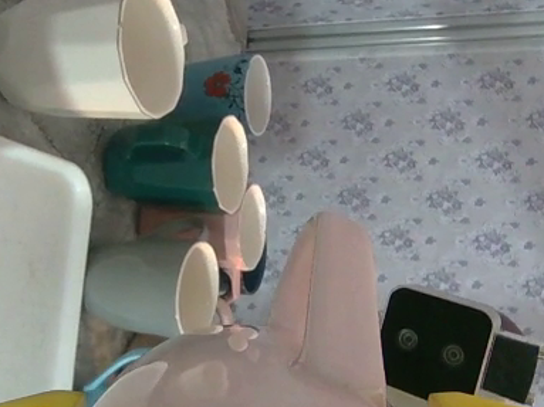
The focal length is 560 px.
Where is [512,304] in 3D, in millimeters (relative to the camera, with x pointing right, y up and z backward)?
(325, -137, -764)

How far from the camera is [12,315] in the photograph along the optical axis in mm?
382

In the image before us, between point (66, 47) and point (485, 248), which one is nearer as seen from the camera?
point (66, 47)

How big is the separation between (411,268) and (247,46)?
0.431m

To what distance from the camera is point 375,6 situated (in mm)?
793

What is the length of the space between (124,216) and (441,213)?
0.475 metres

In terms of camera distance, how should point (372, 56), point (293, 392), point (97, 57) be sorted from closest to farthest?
point (293, 392) < point (97, 57) < point (372, 56)

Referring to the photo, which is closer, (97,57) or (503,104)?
(97,57)

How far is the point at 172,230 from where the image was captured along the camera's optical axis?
0.498 meters

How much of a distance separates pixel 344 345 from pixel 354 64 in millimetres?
823

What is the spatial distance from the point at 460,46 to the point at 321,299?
810 millimetres

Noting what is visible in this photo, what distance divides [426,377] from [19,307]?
0.959 feet

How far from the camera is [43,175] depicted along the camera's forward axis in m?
0.408

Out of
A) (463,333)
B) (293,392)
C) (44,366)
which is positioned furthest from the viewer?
(44,366)

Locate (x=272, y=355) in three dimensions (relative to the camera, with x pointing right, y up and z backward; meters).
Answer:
(0.000, -0.025, -0.091)

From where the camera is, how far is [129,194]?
486mm

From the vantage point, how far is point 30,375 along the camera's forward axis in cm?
40.1

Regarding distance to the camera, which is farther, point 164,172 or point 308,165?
point 308,165

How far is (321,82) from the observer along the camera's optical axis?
88.3 cm

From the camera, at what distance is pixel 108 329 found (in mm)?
506

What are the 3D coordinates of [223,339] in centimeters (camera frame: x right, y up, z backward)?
(-0.8, -2.4, -9.6)

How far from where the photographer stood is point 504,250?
0.776 m

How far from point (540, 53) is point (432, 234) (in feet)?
0.975
